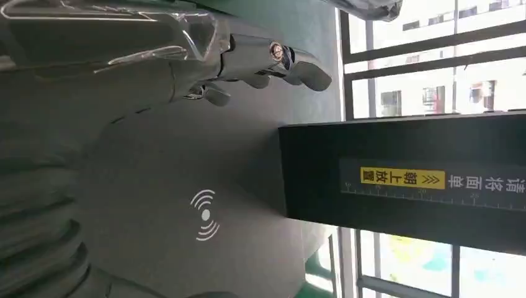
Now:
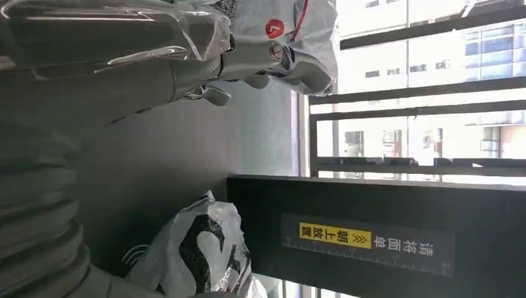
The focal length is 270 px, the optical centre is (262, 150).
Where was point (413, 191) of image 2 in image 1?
[500, 121]
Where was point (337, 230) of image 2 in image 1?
[404, 171]
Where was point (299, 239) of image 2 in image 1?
[360, 185]
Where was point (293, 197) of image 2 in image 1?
[352, 141]
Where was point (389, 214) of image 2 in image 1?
[467, 150]
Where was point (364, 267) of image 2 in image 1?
[436, 209]
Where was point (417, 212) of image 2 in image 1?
[505, 144]
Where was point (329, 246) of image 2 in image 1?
[395, 190]
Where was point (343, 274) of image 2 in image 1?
[411, 217]
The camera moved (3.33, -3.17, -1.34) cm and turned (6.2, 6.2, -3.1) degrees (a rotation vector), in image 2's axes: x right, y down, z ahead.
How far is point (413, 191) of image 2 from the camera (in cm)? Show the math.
In image 1: (500, 121)
Lens distortion: small
Corrected for the turn = (500, 121) rotated by (-6.2, -6.2, 3.1) degrees = (452, 163)
Disparity in x = 452 - 413 = 39 px
Pixels from centre = 452 - 262 = 190 px
Depth = (focal length * move right - pixels from centre * move ahead) / disparity = (270 * 3.33 - 190 * (-1.34)) / 39 = (899.1 - (-254.6)) / 39 = 1153.7 / 39 = 29.6 cm
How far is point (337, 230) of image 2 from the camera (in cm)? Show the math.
In image 1: (404, 171)
Lens distortion: small
Corrected for the turn = (404, 171) rotated by (-6.2, -6.2, 3.1) degrees = (368, 206)
Disparity in x = 368 - 337 = 31 px
Pixels from centre = 368 - 262 = 106 px
Depth = (focal length * move right - pixels from centre * move ahead) / disparity = (270 * 3.33 - 106 * (-1.34)) / 31 = (899.1 - (-142.04)) / 31 = 1041.14 / 31 = 33.6 cm
